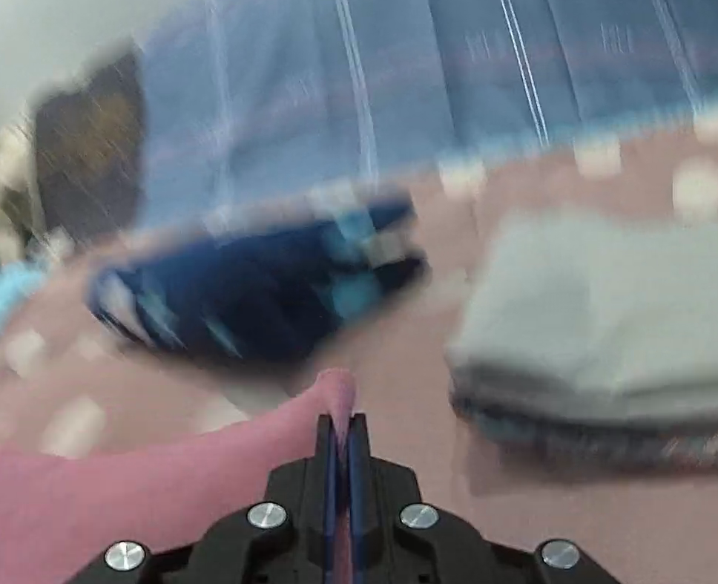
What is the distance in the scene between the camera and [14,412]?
41.7cm

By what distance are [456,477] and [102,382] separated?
35.3cm

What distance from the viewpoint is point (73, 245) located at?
1.055m

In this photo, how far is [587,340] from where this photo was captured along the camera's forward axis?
7.44 inches

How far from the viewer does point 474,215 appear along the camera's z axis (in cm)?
54.1

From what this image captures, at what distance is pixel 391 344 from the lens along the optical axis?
30.8cm

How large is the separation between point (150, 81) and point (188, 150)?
0.823 feet

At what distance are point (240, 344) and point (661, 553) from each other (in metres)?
0.257

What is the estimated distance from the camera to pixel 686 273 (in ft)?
0.687

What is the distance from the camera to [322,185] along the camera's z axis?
2.669ft

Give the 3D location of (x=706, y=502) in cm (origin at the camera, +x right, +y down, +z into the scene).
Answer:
(15.1, 8.7, 13.9)

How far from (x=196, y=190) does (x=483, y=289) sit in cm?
81.0

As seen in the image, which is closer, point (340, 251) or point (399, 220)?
point (340, 251)

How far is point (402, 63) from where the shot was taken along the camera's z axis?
749mm

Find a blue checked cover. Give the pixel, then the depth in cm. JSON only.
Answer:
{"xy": [486, 77], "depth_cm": 70.4}

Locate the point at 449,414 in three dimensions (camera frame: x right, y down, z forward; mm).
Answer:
(49, 65, 238)

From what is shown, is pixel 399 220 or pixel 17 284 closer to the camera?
pixel 399 220

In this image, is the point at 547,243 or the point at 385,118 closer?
the point at 547,243
